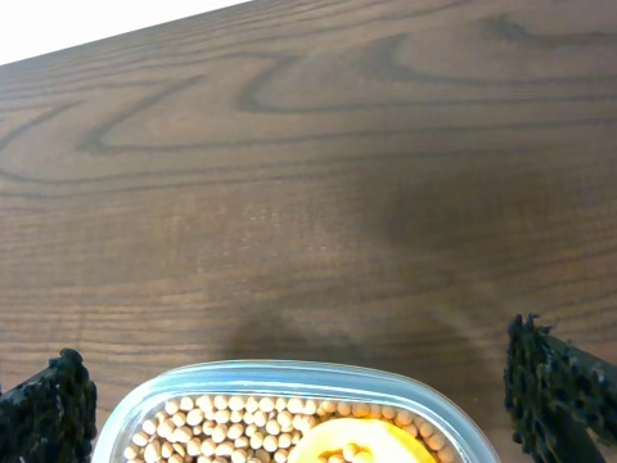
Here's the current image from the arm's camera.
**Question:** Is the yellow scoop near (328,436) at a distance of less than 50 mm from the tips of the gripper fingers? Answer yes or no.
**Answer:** no

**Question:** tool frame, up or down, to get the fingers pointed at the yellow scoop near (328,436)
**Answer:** down

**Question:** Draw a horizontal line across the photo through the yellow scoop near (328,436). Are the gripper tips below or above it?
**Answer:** above

